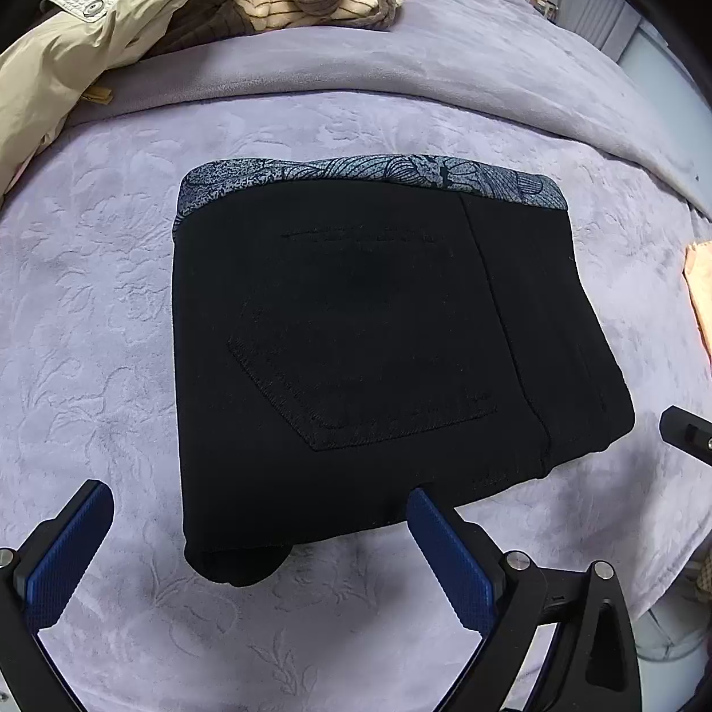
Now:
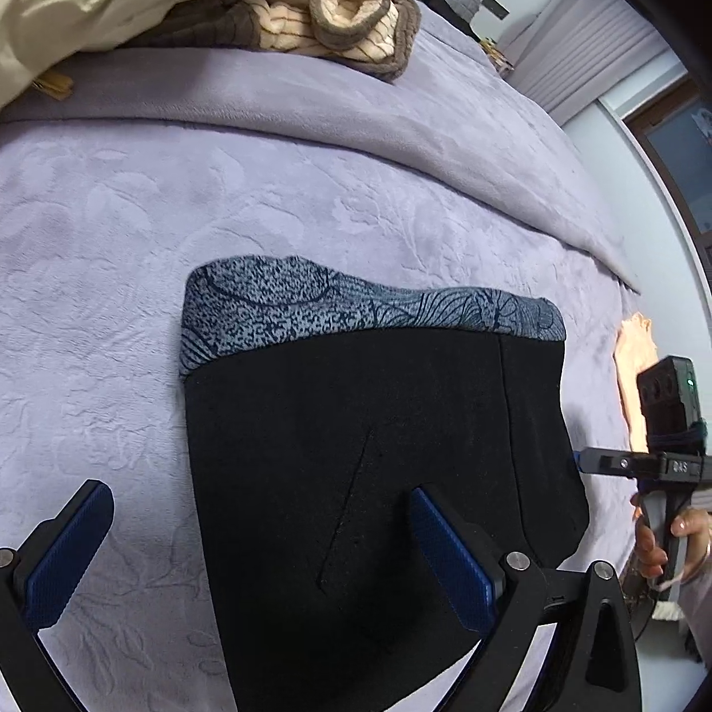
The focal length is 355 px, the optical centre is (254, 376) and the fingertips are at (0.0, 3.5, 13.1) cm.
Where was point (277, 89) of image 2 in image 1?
[264, 58]
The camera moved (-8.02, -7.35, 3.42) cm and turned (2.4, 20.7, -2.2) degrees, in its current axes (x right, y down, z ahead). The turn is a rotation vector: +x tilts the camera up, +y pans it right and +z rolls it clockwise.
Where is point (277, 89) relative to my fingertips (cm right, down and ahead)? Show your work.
In image 1: (264, 58)
Lens distortion: significant, but it mostly cancels in the depth
With the camera's turn undone = (264, 58) rotated by (-2.4, -20.7, 2.2) degrees = (146, 67)
Shift in x = 146 - 277 = -131 px
Pixels from centre = 146 - 254 = -108 px
Depth = (focal length · move right - pixels from centre · move ahead) / shift = (355 · (-8.02) - (-108) · 3.42) / (-131) = (-2847.1 - (-369.36)) / (-131) = -2477.74 / (-131) = 18.9 cm
Right of the camera ≈ 1.7 cm
Down from the camera ≈ -20.3 cm
From the fingertips = (right, down, depth) - fingertips = (1.7, -20.3, 18.9) - (0.0, 3.5, 13.1) = (1.7, -23.8, 5.8) cm
Would the fingertips close on that exact spot? no
